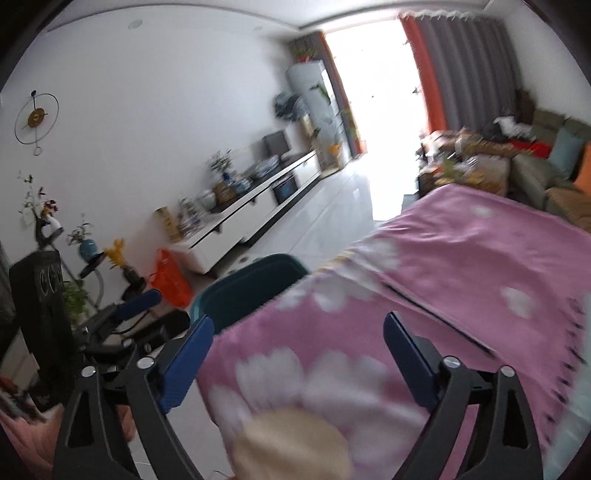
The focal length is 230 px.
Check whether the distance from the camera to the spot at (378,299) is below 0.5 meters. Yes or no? Yes.
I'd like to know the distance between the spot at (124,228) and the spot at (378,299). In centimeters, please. About 173.6 centimeters.
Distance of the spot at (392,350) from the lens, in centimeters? About 9.6 centimeters.
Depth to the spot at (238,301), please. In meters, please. About 0.392 meters.
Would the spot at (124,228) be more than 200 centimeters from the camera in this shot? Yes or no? No.
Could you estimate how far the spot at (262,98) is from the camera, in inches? About 92.2 inches.
